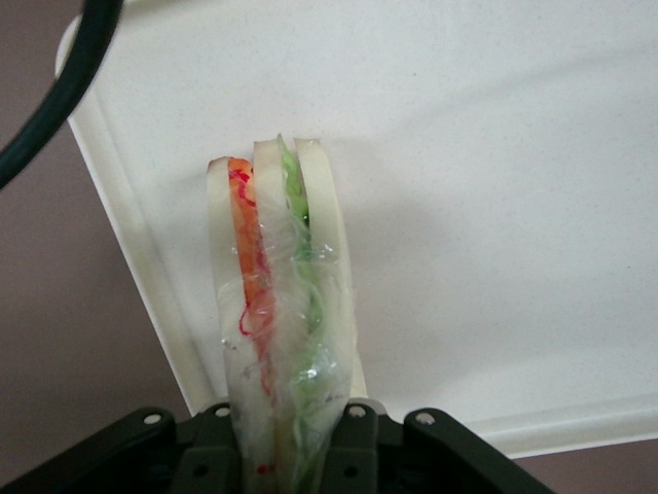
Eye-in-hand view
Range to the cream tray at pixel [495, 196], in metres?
0.188 m
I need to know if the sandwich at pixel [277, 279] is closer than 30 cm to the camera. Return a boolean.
true
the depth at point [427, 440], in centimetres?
10.4 cm
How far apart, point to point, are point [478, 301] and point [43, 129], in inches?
9.1 in
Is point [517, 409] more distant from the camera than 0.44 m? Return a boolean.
false
